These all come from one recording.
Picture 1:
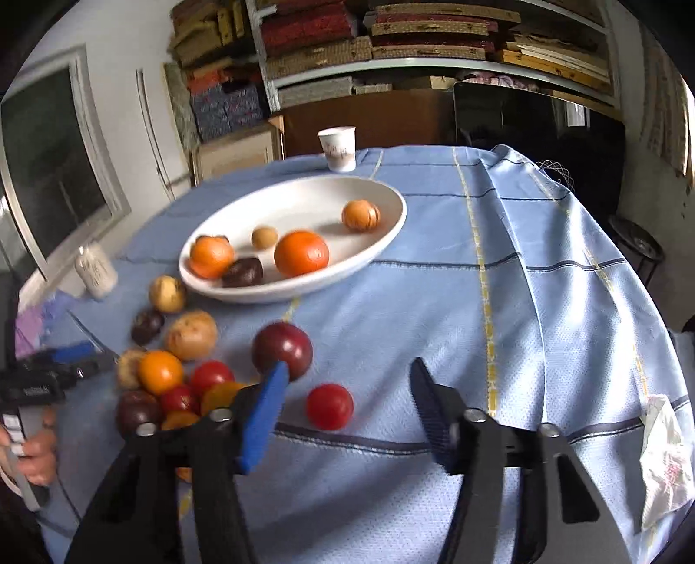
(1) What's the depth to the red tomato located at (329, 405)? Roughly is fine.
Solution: 13 centimetres
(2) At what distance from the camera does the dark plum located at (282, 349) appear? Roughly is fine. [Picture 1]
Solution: 15 centimetres
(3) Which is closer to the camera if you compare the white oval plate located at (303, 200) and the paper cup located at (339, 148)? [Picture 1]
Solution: the white oval plate
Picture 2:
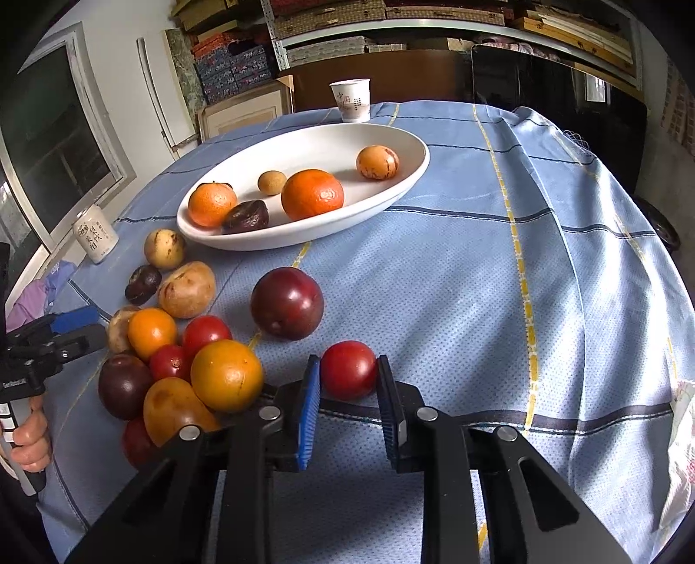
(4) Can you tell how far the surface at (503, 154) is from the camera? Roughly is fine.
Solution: 27 centimetres
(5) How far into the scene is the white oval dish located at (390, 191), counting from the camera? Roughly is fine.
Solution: 17 centimetres
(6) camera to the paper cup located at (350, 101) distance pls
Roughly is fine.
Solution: 38 centimetres
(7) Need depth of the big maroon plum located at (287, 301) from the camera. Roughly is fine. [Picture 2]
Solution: 13 centimetres
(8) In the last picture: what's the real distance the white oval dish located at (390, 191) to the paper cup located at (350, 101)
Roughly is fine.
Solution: 35 centimetres
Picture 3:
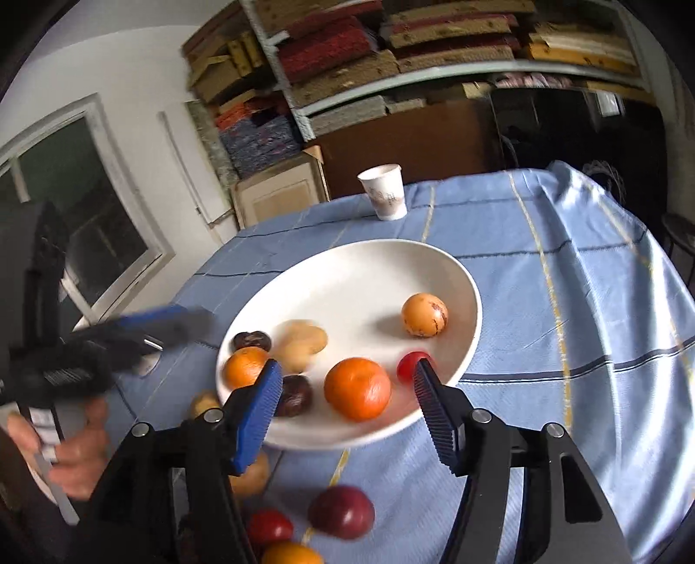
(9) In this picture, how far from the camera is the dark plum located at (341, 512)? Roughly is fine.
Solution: 11 centimetres
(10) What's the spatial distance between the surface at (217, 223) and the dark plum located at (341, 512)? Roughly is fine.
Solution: 169 centimetres
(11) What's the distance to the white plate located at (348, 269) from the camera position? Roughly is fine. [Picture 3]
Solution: 33 centimetres
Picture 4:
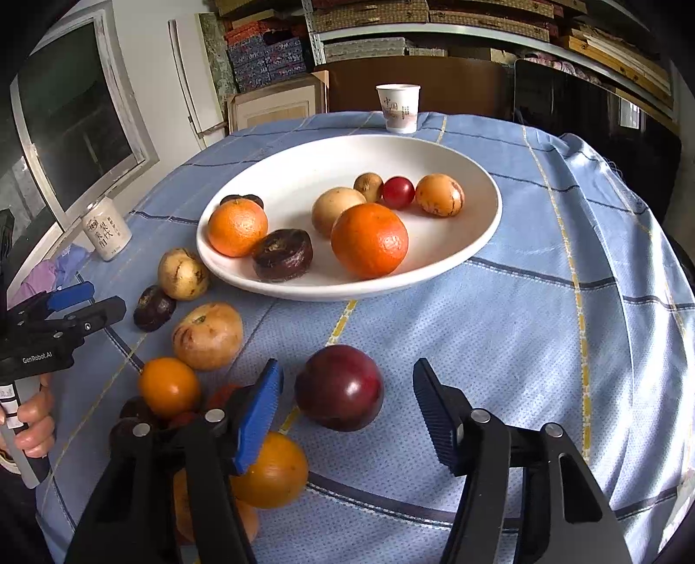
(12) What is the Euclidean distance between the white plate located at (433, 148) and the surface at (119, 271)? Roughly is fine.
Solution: 41 centimetres
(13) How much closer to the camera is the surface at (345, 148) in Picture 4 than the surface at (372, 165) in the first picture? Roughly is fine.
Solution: 20 centimetres
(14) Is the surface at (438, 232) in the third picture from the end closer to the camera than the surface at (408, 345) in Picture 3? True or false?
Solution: true
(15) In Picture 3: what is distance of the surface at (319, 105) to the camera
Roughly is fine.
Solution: 107 centimetres
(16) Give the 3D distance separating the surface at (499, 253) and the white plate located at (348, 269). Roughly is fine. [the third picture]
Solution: 19 centimetres
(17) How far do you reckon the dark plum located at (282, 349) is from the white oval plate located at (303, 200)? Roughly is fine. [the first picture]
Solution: 27 centimetres
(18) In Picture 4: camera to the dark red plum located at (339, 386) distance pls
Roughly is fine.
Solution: 10 centimetres
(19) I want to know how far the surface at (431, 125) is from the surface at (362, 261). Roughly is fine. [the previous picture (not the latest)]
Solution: 101 centimetres
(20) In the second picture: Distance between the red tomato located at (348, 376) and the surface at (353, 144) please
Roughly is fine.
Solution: 29 centimetres
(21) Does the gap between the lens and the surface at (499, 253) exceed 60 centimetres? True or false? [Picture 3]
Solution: false
